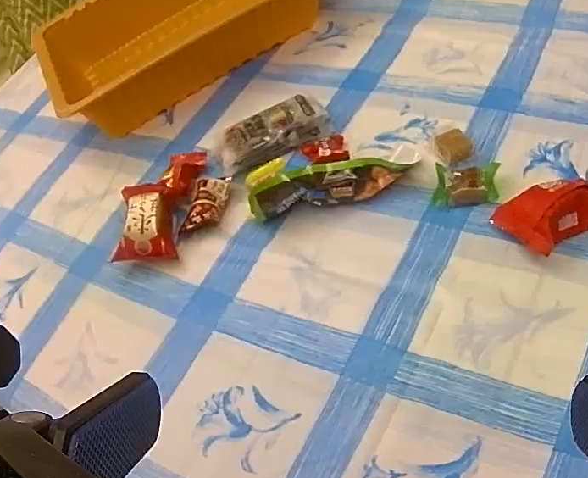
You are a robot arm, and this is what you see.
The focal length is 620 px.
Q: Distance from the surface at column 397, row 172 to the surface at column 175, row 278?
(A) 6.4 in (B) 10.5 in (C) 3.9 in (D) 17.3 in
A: A
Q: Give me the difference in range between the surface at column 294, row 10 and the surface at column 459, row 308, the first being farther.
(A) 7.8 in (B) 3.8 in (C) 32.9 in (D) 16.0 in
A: A
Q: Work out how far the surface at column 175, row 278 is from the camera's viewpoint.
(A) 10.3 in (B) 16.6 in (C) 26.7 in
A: B
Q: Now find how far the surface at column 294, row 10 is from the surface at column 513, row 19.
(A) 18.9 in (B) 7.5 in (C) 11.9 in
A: B
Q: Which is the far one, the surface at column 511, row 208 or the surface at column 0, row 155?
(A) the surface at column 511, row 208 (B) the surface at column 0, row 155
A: B
